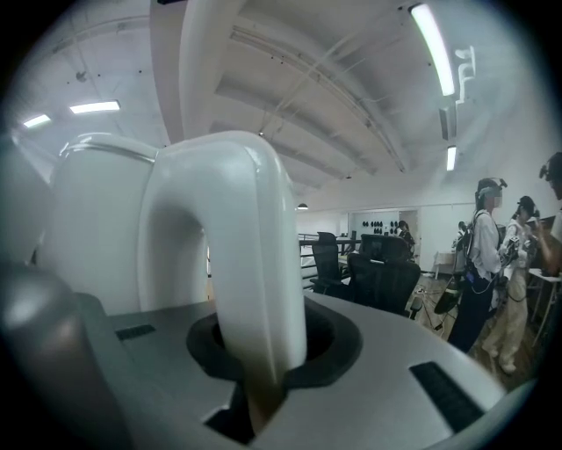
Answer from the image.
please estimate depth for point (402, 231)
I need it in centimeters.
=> about 273.5 centimeters
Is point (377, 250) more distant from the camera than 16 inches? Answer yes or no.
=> yes
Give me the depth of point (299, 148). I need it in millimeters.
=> about 3920 millimeters
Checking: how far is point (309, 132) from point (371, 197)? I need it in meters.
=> about 3.644 meters
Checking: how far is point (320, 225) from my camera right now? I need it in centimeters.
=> about 613.8 centimeters
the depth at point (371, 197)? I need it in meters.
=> about 4.615 meters
